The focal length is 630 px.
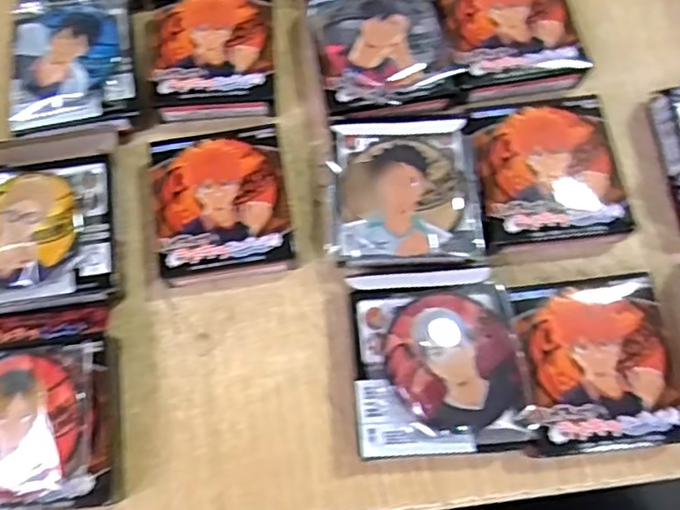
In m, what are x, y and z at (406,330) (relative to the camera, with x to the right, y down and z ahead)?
(0.027, 0.031, 0.267)

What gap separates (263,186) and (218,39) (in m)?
0.09

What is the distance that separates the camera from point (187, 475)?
28.2 centimetres

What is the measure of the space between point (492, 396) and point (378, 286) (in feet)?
0.21

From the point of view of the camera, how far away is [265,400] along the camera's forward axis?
0.29 m

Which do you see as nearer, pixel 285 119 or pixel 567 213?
pixel 567 213

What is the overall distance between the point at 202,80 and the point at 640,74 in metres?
0.23

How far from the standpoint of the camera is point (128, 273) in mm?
305

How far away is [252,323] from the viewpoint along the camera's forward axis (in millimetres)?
301

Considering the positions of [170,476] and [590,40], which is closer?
[170,476]

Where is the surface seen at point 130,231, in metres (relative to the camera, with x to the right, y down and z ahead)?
(-0.106, -0.012, 0.309)

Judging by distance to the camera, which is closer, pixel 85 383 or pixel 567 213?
pixel 85 383

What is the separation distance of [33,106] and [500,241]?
23.8 cm

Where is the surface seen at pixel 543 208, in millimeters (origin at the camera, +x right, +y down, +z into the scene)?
(92, -22, 296)

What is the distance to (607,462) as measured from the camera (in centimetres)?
28.9

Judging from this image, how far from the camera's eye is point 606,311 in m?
0.28

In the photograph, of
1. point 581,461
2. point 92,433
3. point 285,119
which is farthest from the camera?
point 285,119

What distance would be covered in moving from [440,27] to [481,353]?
0.16 meters

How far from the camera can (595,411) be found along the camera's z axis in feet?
0.90

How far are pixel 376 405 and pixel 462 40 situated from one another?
0.612ft

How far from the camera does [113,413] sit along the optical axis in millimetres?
277

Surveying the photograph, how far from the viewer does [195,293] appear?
0.30 meters

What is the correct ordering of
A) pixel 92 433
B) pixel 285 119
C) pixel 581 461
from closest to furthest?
pixel 92 433 → pixel 581 461 → pixel 285 119
